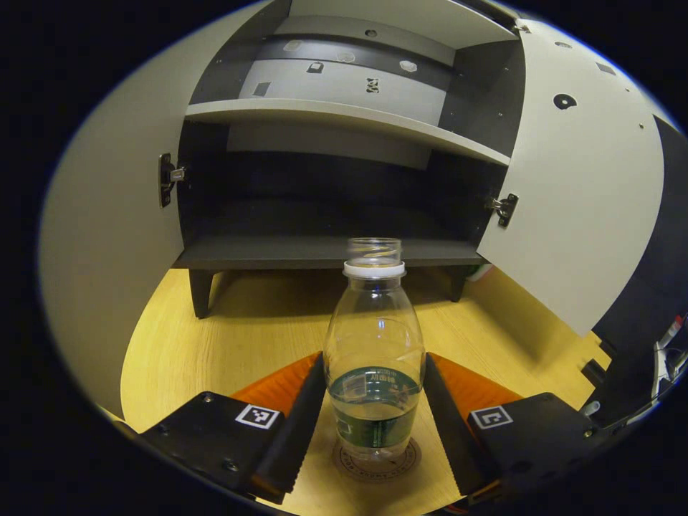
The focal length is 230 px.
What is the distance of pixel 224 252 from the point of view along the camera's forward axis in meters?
0.238

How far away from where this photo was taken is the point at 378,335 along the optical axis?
106 mm

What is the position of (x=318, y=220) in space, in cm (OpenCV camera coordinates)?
(-4.0, -6.5, 34.7)

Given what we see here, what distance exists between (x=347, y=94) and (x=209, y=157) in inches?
12.59

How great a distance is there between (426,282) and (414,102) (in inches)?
18.68

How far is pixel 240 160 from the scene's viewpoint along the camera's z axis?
1.328 feet

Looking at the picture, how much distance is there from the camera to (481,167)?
309 mm

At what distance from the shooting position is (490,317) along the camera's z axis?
13.23 inches

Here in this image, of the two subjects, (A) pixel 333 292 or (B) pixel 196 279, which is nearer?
(B) pixel 196 279

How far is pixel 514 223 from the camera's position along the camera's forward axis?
0.808ft

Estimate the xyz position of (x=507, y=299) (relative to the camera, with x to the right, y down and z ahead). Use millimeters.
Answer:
(335, 100, 381)

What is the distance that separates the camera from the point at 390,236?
1.057 feet

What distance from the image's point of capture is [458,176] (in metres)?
0.372

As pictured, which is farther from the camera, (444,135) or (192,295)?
(192,295)

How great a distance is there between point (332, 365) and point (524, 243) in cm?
28.7

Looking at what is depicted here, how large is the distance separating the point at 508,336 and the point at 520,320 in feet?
0.224

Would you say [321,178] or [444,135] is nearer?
[444,135]
